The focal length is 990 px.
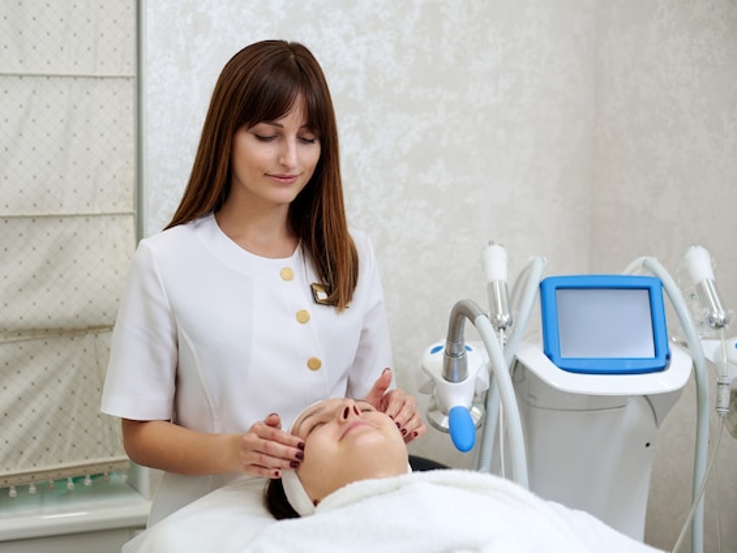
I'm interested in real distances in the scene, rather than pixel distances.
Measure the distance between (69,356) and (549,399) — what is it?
45.1 inches

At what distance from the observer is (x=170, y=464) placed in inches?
64.5

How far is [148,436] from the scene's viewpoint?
165 centimetres

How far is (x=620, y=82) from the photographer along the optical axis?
110 inches

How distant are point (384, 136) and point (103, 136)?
2.42 ft

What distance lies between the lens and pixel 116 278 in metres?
2.37

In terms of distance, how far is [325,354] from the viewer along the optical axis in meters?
1.75

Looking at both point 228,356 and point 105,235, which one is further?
point 105,235

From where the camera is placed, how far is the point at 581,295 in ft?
6.37

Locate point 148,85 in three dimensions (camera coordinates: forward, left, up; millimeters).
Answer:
(2351, 527, 456)

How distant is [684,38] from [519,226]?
2.20ft

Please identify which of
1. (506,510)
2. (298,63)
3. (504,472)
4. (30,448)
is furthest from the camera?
(30,448)

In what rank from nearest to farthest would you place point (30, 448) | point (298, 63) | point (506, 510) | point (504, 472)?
point (506, 510) < point (298, 63) < point (504, 472) < point (30, 448)

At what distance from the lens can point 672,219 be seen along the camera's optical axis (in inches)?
104

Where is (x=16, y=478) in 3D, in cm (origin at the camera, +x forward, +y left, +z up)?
(234, 84, -48)

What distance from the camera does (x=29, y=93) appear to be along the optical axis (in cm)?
226

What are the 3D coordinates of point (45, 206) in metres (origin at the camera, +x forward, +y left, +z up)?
(2.30, 0.76, 0.16)

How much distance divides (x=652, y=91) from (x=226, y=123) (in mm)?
1470

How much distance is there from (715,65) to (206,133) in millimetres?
1433

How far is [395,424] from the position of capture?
4.99 feet

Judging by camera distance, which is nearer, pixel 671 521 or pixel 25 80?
pixel 25 80

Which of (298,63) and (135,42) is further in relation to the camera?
(135,42)

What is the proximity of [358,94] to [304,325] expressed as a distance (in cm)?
104
